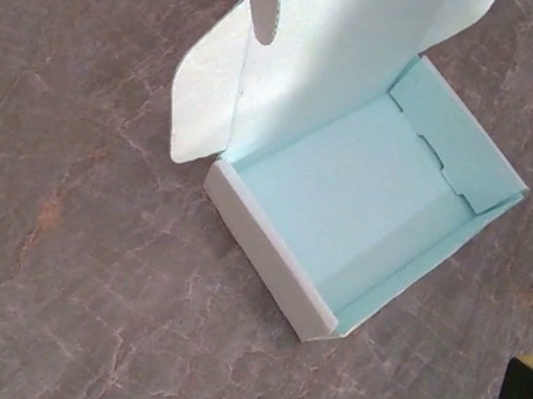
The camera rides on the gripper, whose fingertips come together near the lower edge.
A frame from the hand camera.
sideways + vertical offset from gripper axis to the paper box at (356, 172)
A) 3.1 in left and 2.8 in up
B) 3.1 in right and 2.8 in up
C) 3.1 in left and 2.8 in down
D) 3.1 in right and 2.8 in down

D

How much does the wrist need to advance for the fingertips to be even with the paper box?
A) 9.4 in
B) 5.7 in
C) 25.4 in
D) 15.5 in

A

